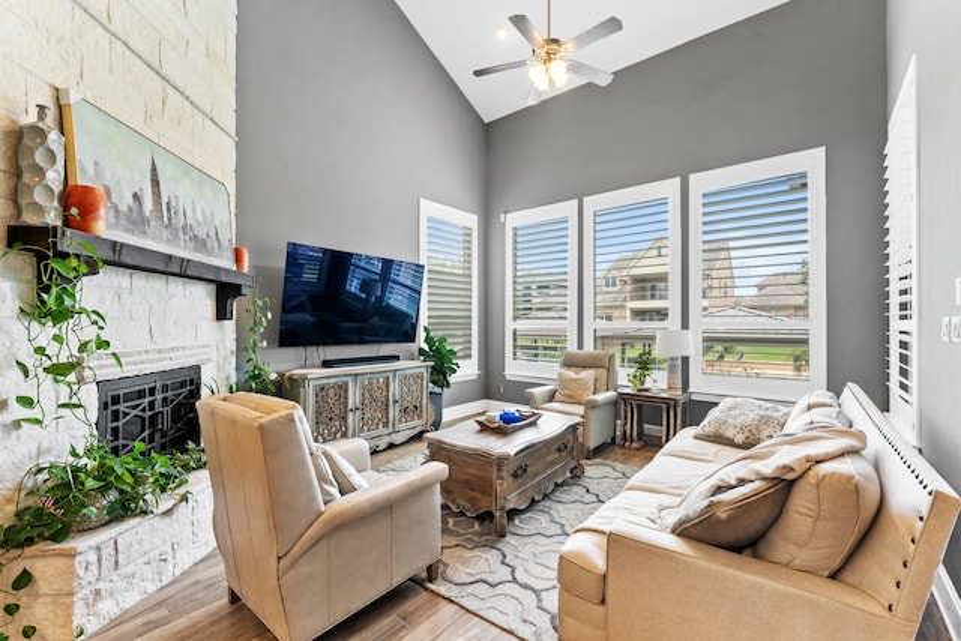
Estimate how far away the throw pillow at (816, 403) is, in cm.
238.4
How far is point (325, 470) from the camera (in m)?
1.68
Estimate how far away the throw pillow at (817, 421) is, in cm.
185.2
